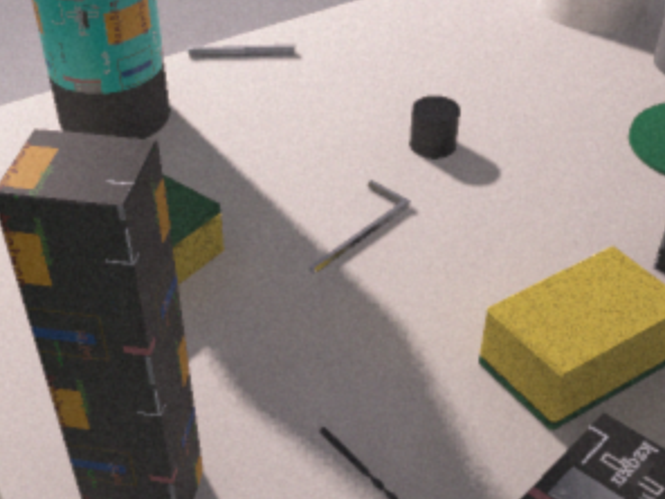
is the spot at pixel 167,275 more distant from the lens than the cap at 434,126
No
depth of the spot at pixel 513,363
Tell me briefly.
Approximately 19 inches.
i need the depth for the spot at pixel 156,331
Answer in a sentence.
The depth is 14 inches.
